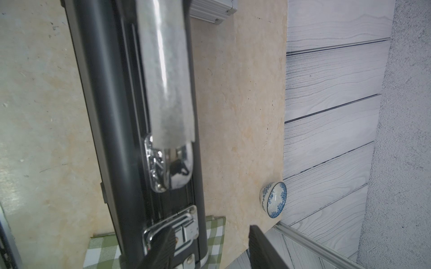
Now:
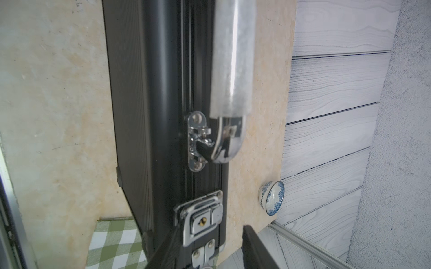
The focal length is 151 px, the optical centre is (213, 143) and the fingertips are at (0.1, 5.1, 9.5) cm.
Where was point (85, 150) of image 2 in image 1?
[73, 169]
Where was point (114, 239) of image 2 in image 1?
[109, 255]
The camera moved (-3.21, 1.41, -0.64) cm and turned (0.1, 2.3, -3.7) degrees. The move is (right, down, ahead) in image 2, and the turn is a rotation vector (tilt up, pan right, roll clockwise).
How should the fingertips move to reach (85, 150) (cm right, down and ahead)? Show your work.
In image 1: (73, 169)
Lens distortion: small
With the camera's turn undone = (73, 169) rotated by (-0.1, -2.3, 3.7) degrees = (60, 161)
Disparity in x = 60 - 85 = -25 px
Pixels from centre = 60 - 213 = -153 px
Depth = (focal length * move right - pixels from centre * move ahead) / disparity = (151 * (-3.21) - (-153) * (-0.64)) / (-25) = (-484.71 - 97.92) / (-25) = -582.63 / (-25) = 23.3 cm
Right of the camera ~ -19.9 cm
Down from the camera ~ 1.0 cm
From the fingertips = (right, down, depth) - fingertips = (-19.9, 1.0, 23.3) - (0.1, 5.1, 9.5) = (-20.0, -4.1, 13.8) cm
Would closing now pinch that exact spot? no
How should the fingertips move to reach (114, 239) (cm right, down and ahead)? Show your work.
In image 1: (109, 255)
Lens distortion: small
With the camera's turn undone = (109, 255) rotated by (-0.1, -2.3, 3.7) degrees = (92, 251)
Disparity in x = 92 - 114 = -22 px
Pixels from centre = 92 - 213 = -121 px
Depth = (focal length * move right - pixels from centre * move ahead) / disparity = (151 * (-3.21) - (-121) * (-0.64)) / (-22) = (-484.71 - 77.44) / (-22) = -562.15 / (-22) = 25.6 cm
Right of the camera ~ -16.8 cm
Down from the camera ~ 15.4 cm
From the fingertips = (right, down, depth) - fingertips = (-16.8, 15.4, 25.6) - (0.1, 5.1, 9.5) = (-16.9, 10.3, 16.1) cm
Would closing now pinch that exact spot? no
